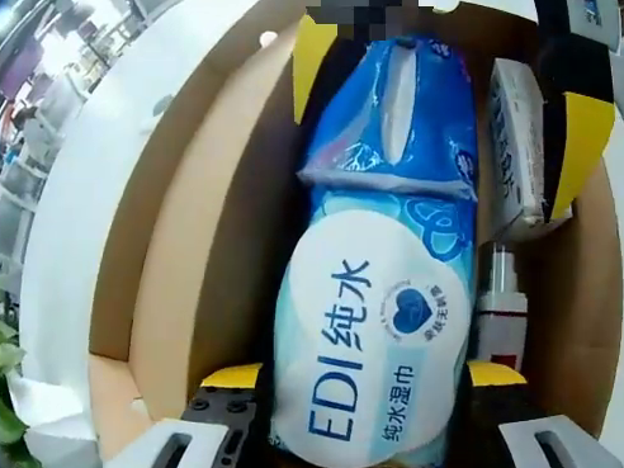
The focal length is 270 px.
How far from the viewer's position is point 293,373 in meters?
0.097

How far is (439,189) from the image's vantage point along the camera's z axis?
11.5 centimetres

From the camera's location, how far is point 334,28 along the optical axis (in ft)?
0.258

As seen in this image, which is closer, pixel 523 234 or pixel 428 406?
pixel 428 406

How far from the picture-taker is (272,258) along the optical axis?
0.124 meters

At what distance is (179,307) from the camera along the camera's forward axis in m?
0.099

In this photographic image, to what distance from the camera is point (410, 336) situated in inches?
3.44

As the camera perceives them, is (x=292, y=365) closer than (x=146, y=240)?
Yes

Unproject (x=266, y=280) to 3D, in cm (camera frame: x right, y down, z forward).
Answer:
(-2.1, 2.1, 12.2)

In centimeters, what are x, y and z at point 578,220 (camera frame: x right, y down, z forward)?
(12.0, -0.9, 7.7)

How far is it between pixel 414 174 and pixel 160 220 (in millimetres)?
194

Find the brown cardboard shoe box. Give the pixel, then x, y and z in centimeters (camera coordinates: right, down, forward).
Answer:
(182, 246), at (-6.5, 0.5, 12.2)

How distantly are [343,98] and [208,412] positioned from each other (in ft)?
0.520

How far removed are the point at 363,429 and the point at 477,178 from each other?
5.77 inches

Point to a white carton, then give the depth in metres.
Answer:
(519, 146), 0.097 metres

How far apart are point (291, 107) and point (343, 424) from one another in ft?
0.473

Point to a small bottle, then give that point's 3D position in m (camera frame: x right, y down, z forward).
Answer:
(500, 302), at (0.094, 0.034, 0.108)

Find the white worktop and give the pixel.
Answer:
(79, 195)

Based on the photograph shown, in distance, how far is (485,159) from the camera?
153 millimetres

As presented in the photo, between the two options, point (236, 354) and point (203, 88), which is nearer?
point (236, 354)

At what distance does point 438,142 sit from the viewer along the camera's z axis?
12.0 centimetres
